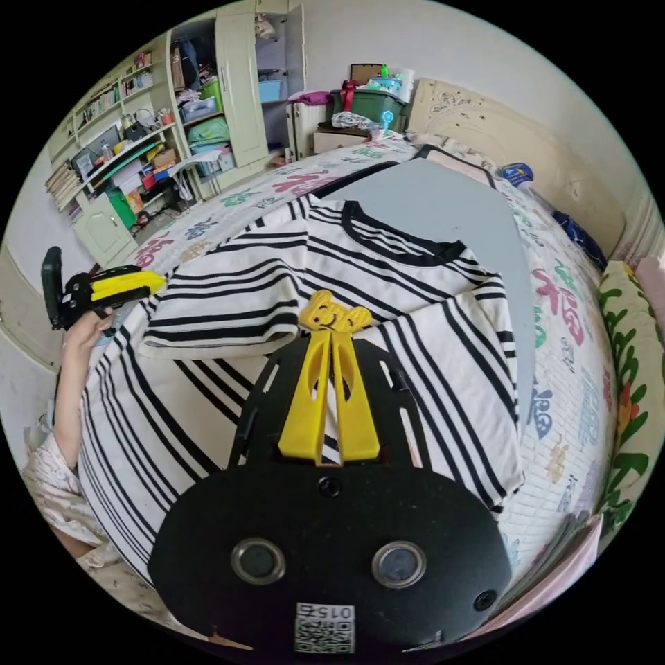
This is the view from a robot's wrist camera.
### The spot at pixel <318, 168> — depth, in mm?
694

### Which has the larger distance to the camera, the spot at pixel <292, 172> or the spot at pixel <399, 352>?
spot at pixel <292, 172>

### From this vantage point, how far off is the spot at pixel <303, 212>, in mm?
388

